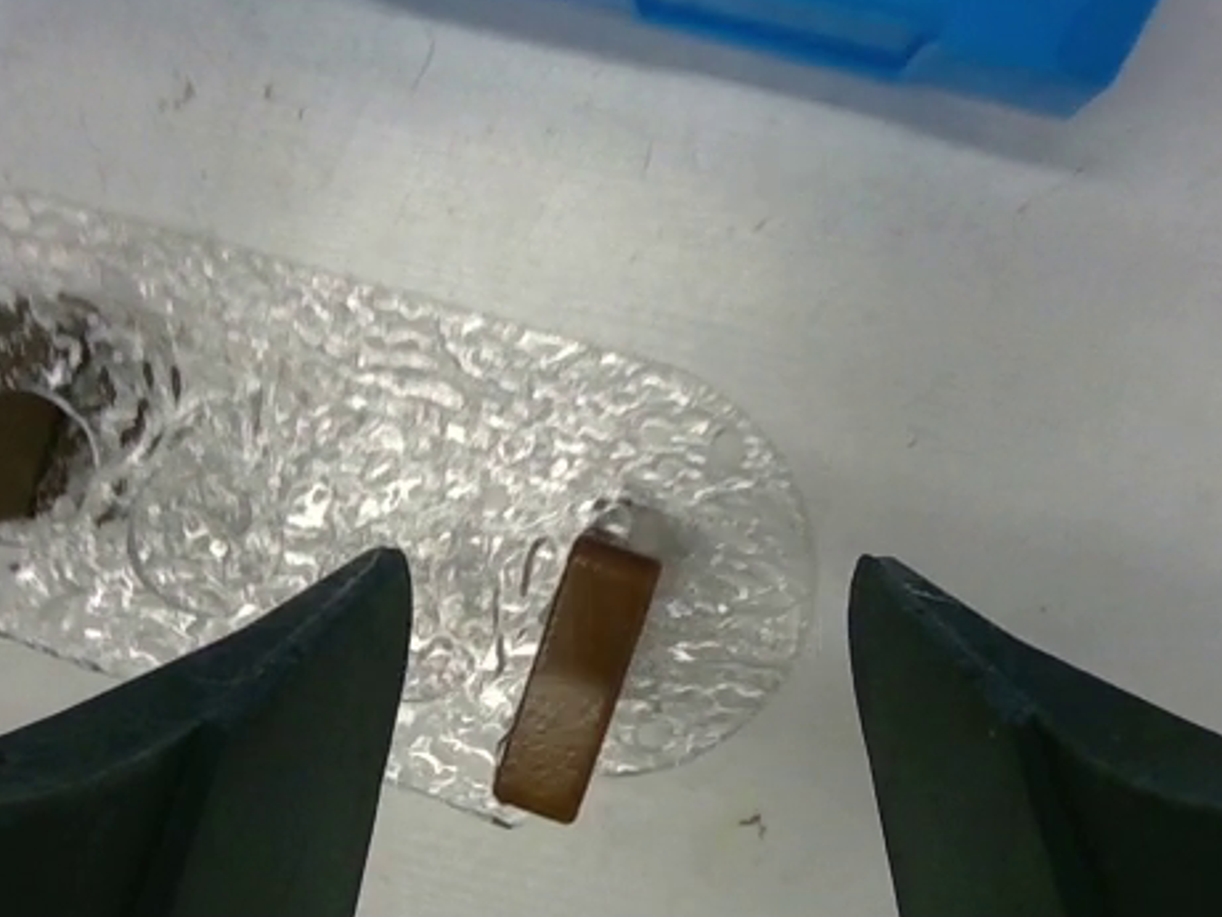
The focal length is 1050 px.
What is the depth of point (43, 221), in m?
0.300
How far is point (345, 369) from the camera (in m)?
0.295
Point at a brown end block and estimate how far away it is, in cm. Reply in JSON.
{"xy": [608, 587], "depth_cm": 21.1}
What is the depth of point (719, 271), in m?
0.287
